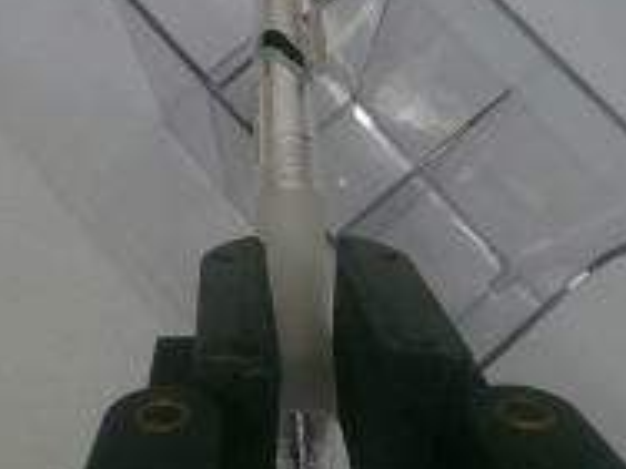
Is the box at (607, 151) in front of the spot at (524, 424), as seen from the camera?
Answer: nope
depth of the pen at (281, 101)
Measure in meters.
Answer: About 0.113 m.
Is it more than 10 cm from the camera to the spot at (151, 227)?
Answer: yep
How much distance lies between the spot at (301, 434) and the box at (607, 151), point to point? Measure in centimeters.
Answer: Best guess: 11.0 cm.
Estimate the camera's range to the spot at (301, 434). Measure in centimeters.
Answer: Maybe 8.9 cm.
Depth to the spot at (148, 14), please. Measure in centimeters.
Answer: It's roughly 15.7 cm from the lens.
